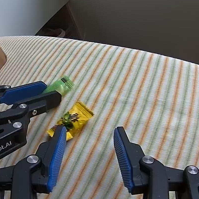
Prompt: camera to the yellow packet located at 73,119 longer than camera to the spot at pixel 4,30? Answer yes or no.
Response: no

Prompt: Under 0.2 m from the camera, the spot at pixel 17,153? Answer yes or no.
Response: yes

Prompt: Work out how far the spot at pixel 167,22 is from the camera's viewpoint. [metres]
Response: 0.474 m

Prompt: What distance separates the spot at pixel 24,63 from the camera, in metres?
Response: 0.217 m

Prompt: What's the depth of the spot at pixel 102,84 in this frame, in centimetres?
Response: 17.0 cm

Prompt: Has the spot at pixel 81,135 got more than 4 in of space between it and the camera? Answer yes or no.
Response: yes

